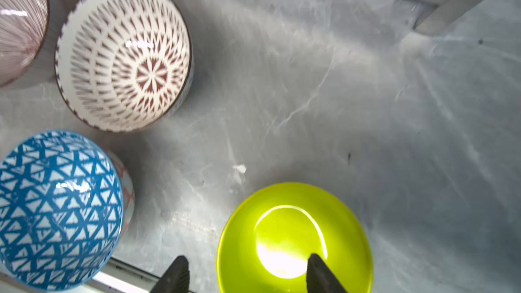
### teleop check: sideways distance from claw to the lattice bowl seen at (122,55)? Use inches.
left: 5.1 inches

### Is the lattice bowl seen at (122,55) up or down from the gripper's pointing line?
up

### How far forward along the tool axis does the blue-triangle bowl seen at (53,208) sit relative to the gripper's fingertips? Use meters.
0.098 meters

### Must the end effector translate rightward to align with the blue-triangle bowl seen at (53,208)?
no

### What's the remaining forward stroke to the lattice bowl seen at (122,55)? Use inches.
6.9 inches

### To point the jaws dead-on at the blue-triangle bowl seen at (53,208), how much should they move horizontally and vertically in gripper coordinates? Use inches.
left: 7.4 inches and down: 2.4 inches

